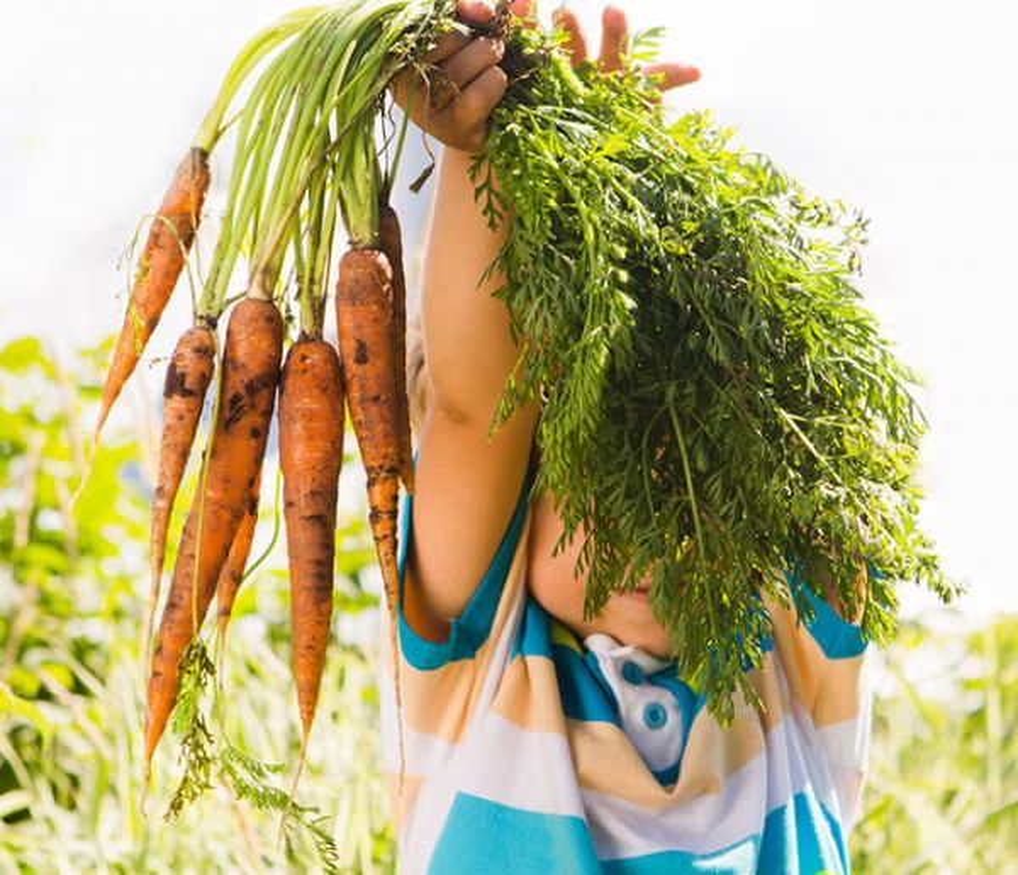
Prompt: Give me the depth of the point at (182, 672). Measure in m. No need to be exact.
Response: I'd estimate 0.90 m.

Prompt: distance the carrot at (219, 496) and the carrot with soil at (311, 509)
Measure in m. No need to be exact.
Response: I get 0.04 m.

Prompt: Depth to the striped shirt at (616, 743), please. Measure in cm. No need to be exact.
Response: Looks like 103 cm.

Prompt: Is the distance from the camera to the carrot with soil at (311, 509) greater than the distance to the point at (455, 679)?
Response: no

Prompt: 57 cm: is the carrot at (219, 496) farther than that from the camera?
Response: yes

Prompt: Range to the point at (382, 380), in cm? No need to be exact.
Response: That's 91 cm.

